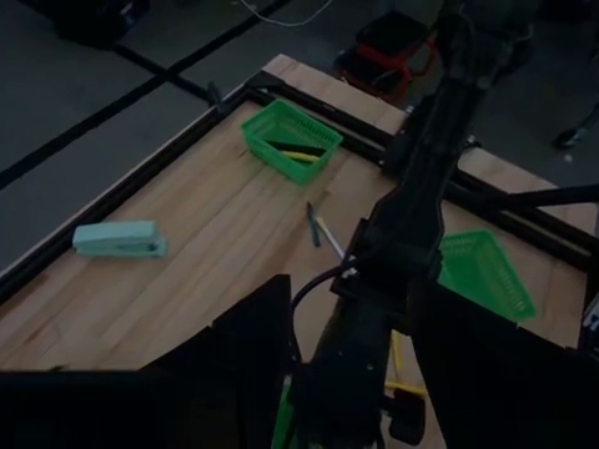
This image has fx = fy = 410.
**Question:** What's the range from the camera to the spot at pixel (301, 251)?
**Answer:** 64.2 centimetres

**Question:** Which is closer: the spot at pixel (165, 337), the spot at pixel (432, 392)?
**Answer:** the spot at pixel (432, 392)

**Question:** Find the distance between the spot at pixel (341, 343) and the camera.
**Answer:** 30.4 centimetres

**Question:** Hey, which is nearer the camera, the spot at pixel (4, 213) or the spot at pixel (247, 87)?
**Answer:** the spot at pixel (247, 87)

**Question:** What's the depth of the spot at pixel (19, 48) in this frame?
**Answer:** 213.8 centimetres

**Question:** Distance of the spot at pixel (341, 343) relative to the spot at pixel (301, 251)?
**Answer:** 34.2 centimetres

